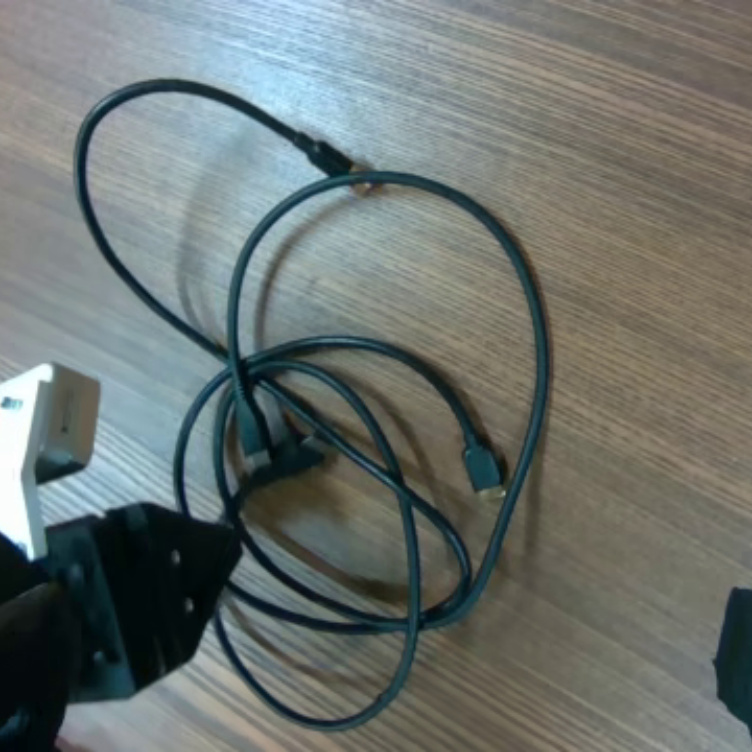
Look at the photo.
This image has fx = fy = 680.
Prompt: Is the small plug seen at x=479, y=458 less than 600 millimetres from the gripper's fingertips? Answer yes or no.
Response: yes

